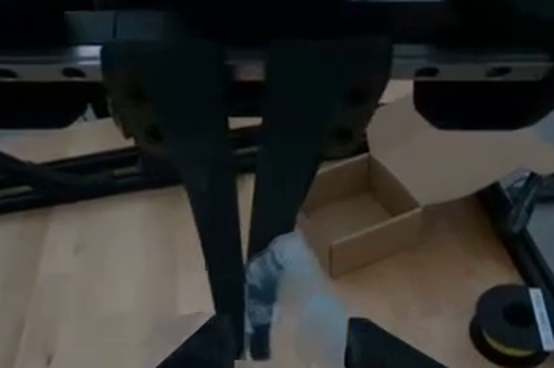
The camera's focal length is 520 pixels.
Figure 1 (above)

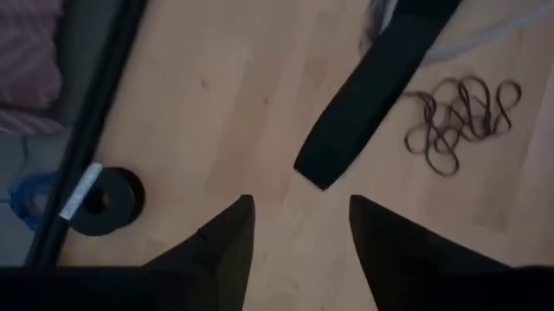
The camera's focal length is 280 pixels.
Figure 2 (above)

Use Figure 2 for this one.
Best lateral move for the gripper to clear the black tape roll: right.
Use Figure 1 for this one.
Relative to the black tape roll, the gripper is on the left.
